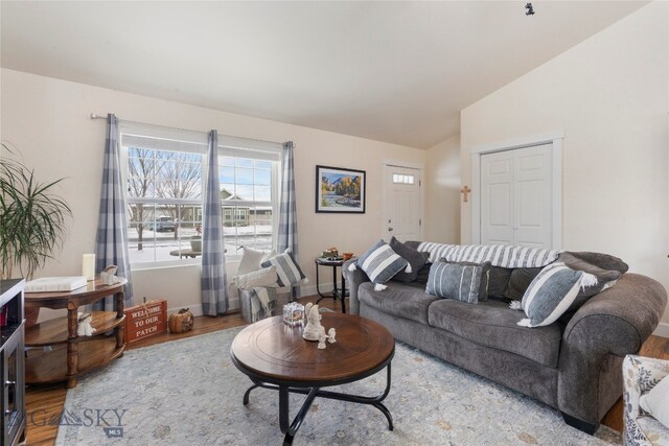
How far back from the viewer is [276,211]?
4.12 meters

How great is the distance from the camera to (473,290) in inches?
92.7

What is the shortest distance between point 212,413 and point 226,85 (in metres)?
2.82

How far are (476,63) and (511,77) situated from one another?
78cm

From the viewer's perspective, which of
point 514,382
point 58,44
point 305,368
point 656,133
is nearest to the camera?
point 305,368

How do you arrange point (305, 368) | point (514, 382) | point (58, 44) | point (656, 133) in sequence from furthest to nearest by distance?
point (656, 133), point (58, 44), point (514, 382), point (305, 368)

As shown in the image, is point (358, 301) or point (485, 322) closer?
point (485, 322)

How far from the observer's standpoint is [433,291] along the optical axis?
255 centimetres

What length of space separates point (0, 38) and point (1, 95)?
0.52 metres

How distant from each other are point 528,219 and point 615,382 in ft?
7.82

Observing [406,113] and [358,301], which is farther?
[406,113]

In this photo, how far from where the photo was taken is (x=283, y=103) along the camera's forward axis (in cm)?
364

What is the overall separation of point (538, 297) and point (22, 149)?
4.05 m

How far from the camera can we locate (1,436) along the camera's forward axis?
4.01ft

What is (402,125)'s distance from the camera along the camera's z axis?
465cm

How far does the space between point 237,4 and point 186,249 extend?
248 centimetres

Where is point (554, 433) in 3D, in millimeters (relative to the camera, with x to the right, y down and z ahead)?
(1129, 1084, 1625)

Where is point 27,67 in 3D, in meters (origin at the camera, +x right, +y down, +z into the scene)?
(-2.51, -1.27, 2.59)

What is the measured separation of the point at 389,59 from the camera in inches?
122

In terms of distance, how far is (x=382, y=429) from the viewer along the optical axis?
5.41 ft

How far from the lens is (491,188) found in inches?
165

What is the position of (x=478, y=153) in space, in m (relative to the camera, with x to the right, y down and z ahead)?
(1.95, -0.95, 4.29)
